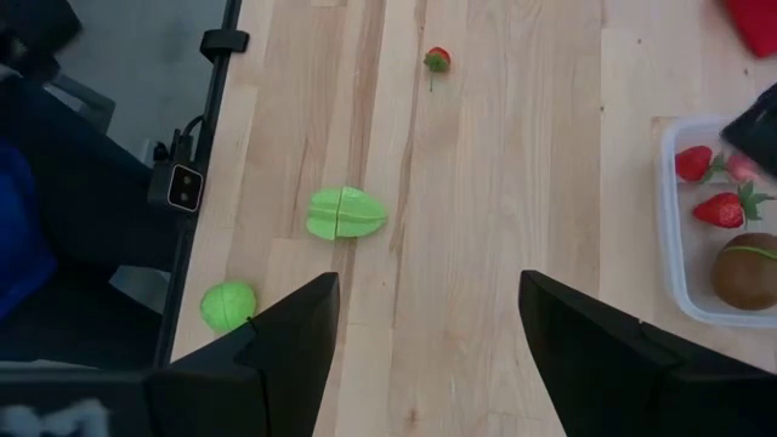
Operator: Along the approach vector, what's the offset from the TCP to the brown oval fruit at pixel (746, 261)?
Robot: 183 millimetres or so.
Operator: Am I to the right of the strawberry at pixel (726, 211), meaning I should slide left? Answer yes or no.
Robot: No
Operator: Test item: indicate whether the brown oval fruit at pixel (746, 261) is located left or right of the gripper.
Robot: Confirmed: right.
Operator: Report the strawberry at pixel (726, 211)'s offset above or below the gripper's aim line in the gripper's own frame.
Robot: You'd move 54 millimetres down.
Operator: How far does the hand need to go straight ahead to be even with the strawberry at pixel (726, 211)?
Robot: Close to 219 millimetres.
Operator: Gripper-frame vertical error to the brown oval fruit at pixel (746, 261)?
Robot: Move 83 millimetres down.
